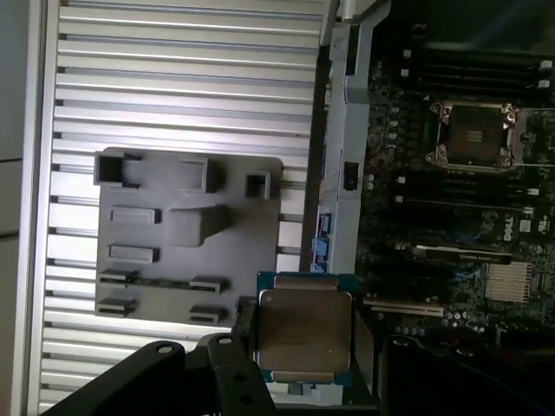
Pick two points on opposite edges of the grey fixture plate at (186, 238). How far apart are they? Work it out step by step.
Actual size ≈ 21.8 cm
Edge pixels: (99, 233), (277, 243)
Apparent size = √((277 − 99)² + (243 − 233)²) = 178 px
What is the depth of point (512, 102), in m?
0.37
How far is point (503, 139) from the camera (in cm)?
37.3
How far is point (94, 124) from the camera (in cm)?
41.8
